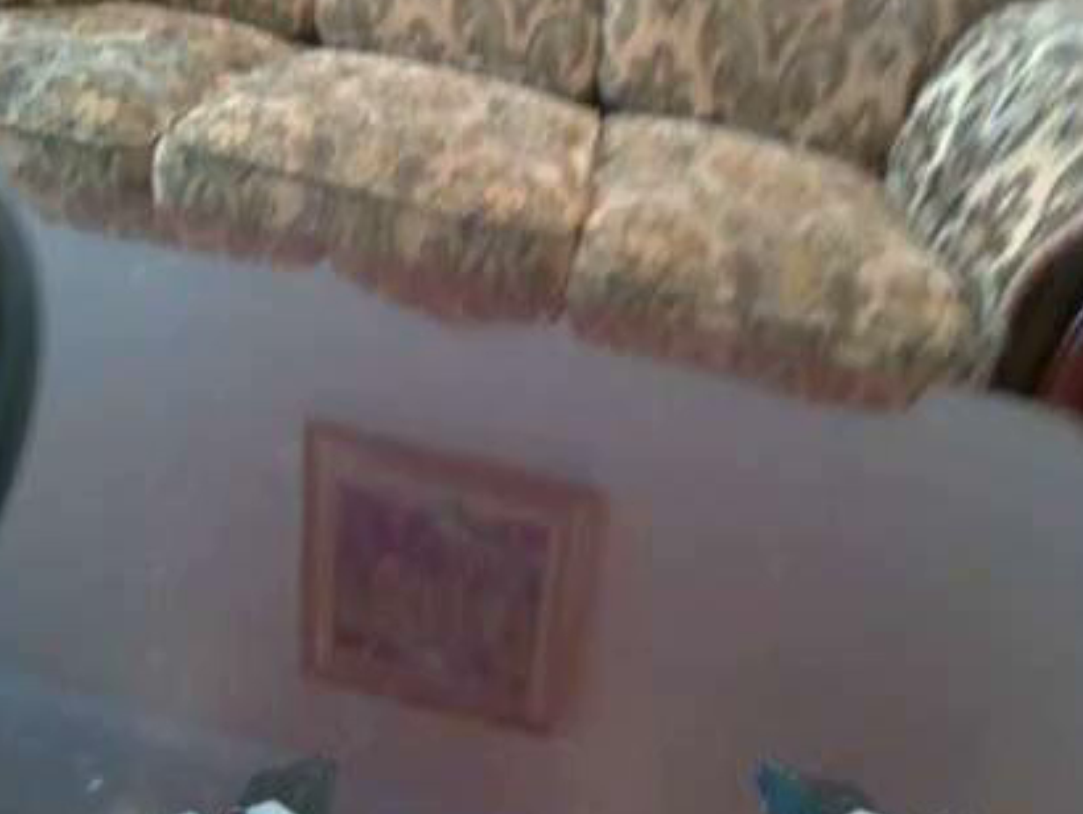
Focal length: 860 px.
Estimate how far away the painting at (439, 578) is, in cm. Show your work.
Real size ≈ 15.8 cm
Edges: (304, 547), (587, 613)
Apparent size = √((587 - 304)² + (613 - 547)²) = 291 px
Distance = focal length · real size / apparent size = 860 · 15.8 / 291 = 46.7 cm
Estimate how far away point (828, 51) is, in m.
1.49
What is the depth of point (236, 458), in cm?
52.6
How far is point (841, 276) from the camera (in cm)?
108.4
